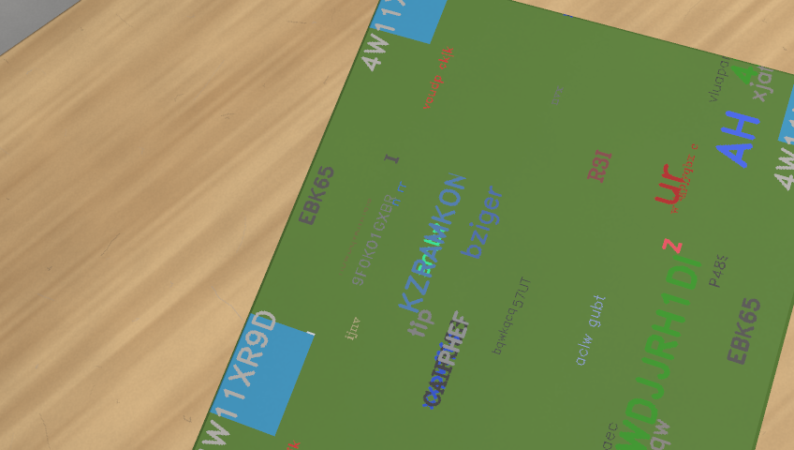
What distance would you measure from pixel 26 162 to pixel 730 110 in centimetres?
23.6

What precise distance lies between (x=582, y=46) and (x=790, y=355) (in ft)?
0.418

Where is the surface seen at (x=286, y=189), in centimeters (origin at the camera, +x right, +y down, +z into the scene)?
(-3.6, -1.2, 34.7)

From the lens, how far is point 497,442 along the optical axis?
0.217 metres

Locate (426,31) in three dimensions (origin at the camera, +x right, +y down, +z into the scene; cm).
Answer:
(0.7, -4.6, 25.0)

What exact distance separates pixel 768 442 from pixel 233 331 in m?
0.163

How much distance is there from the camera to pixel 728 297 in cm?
22.1

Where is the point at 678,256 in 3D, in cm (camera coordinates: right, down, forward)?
(6.0, 0.7, 22.5)

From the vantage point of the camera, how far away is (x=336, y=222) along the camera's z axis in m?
0.236

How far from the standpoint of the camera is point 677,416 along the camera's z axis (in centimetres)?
21.5

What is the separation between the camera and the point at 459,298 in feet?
0.747

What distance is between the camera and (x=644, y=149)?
23.4 cm

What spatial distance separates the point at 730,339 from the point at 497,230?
5.4 cm

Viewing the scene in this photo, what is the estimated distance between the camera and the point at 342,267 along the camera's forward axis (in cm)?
23.3

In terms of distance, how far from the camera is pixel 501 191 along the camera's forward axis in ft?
0.769

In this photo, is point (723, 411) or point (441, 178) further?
point (441, 178)

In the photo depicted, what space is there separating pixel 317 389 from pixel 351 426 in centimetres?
1.1

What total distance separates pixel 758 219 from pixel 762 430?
0.341 ft

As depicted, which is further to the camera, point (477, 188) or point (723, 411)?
point (477, 188)

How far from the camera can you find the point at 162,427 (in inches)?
12.81
